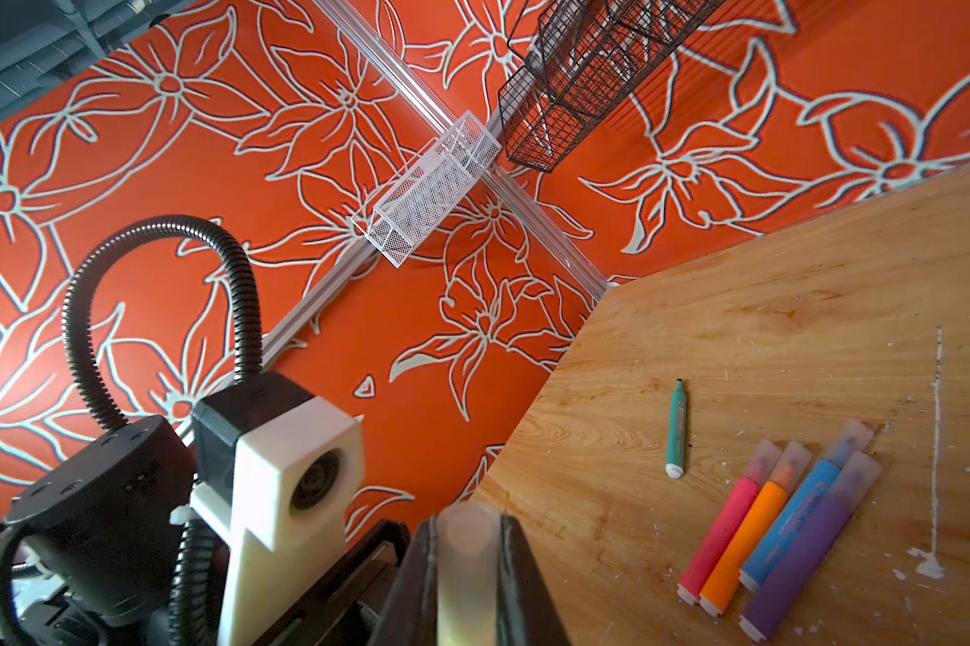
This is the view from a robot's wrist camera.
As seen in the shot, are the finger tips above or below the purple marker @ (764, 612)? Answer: above
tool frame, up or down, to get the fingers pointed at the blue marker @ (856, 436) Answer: down
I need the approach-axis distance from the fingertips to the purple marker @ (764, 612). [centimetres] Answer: 7.9 centimetres
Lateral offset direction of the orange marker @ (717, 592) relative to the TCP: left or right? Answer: right
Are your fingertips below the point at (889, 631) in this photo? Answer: no
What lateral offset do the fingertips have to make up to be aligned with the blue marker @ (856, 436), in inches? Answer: right by 10.8 inches
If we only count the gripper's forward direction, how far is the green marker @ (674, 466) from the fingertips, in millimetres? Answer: 214 millimetres
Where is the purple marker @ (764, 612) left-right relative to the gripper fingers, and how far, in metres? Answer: right by 0.187 metres
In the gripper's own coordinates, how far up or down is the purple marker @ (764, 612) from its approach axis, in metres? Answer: down by 0.183 metres
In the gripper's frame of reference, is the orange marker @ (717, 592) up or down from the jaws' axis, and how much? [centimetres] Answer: down by 20.0 centimetres
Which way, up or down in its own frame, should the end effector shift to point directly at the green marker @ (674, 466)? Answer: down
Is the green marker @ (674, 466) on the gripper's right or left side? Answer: right
